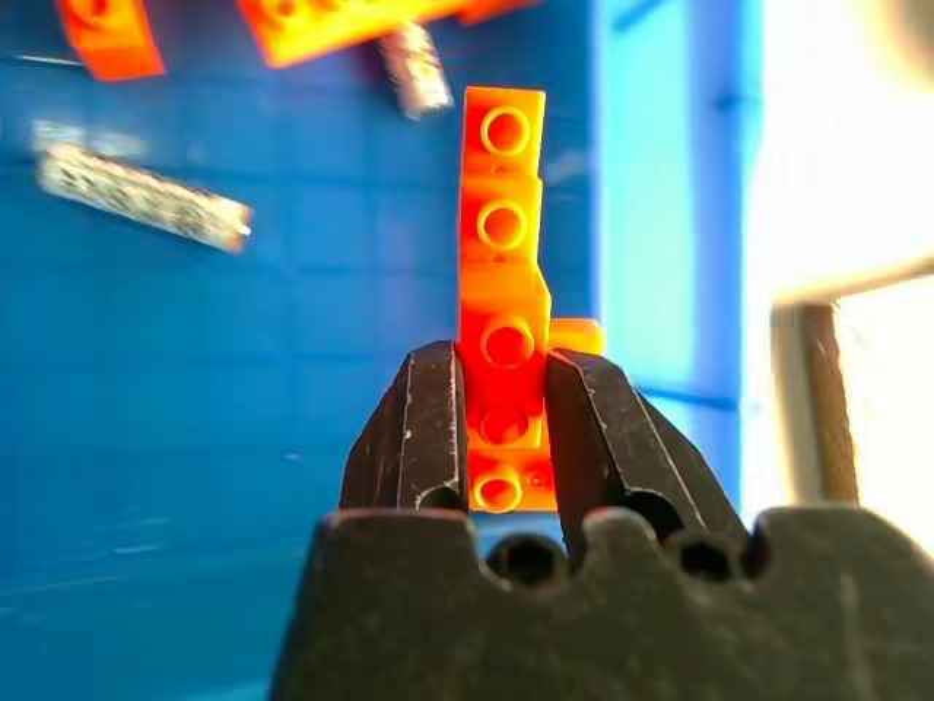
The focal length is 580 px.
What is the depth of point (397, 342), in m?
0.182
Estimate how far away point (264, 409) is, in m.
0.171
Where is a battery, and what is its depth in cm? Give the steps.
Location: (111, 186)
Opposite edges: (136, 221), (152, 174)
Size in the image = √((152 − 136)² + (221 − 174)²) = 50 px
Physical size ≈ 1.3 cm
Distance from the camera = focal length × physical size ÷ size in the image = 580 × 1.3 ÷ 50 = 15.1 cm
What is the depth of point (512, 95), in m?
0.112
